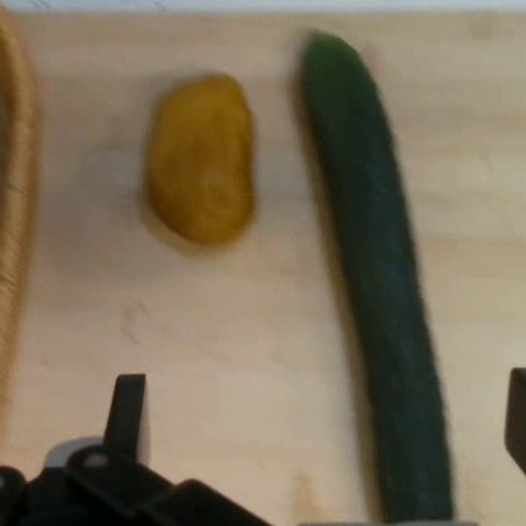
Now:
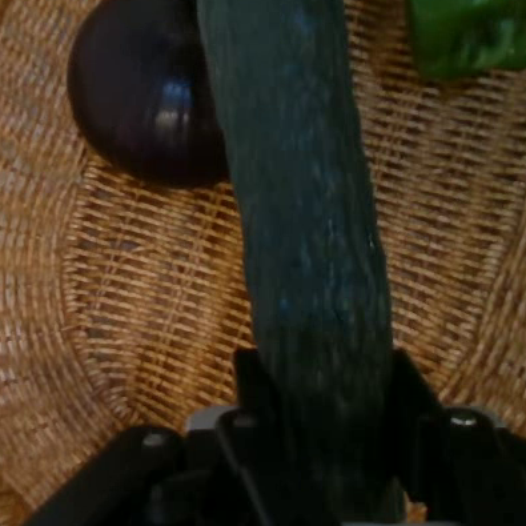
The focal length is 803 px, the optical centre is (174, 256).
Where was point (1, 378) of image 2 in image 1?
out of view
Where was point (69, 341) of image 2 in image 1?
out of view
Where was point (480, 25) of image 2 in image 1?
out of view
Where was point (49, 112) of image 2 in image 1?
out of view
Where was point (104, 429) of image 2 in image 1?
out of view
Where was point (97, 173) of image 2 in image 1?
out of view
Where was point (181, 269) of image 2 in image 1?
out of view
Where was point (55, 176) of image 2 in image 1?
out of view
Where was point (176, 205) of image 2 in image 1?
out of view
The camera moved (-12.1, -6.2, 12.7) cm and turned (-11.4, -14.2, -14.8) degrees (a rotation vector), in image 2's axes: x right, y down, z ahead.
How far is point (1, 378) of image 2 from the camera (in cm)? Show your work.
In image 1: out of view, so can't triangulate
Depth by eye ≈ 31.5 cm
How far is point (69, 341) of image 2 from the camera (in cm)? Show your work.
In image 1: out of view, so can't triangulate
Depth by eye ≈ 33.3 cm
